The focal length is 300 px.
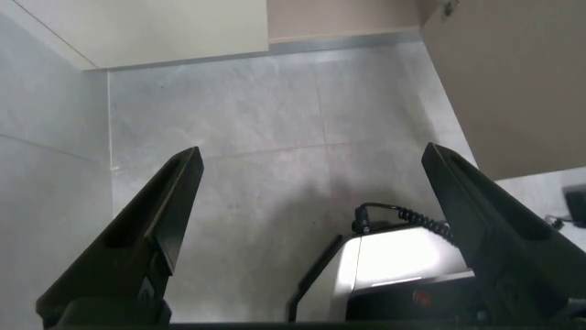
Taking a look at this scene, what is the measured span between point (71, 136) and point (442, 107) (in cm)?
86.7

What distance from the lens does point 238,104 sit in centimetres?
75.6

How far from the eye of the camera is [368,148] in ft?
2.49

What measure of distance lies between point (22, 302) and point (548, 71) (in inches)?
34.17

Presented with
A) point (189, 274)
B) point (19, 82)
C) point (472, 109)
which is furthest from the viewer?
point (189, 274)

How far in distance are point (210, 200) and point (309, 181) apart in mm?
244

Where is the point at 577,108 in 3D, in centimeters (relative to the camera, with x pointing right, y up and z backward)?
(40.8, 8.3, -42.1)

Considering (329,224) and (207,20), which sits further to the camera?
(329,224)

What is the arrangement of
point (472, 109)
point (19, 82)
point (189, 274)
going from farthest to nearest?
point (189, 274)
point (472, 109)
point (19, 82)

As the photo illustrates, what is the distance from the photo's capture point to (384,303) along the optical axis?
1.595ft

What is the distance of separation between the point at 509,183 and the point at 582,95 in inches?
16.24

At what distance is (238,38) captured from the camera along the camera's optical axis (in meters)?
0.61

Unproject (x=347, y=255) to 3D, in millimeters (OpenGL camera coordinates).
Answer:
(93, -143, -490)

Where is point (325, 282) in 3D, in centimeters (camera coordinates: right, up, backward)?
(5.7, -18.7, -48.7)

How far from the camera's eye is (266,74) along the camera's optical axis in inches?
30.36

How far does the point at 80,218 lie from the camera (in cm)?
59.7

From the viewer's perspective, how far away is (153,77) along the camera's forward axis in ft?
2.44

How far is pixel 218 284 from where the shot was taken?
0.69 meters

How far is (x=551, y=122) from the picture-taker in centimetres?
45.8

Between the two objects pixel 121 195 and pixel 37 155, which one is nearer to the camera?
pixel 37 155

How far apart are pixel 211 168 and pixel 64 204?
0.965 feet

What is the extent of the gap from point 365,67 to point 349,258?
1.723ft
